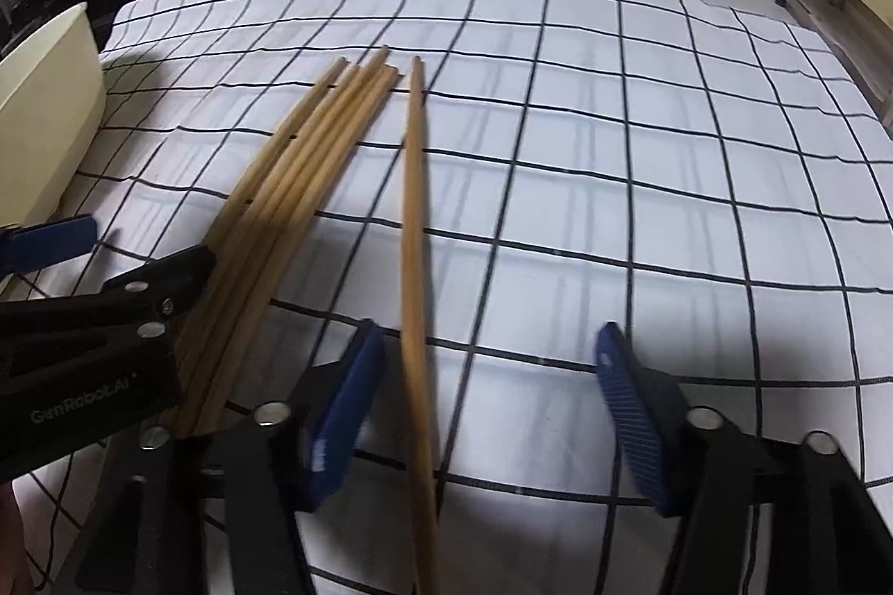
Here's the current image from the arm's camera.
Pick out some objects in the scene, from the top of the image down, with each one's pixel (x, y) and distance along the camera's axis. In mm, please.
wooden chopstick: [255, 173]; 161 mm
wooden chopstick: [311, 189]; 155 mm

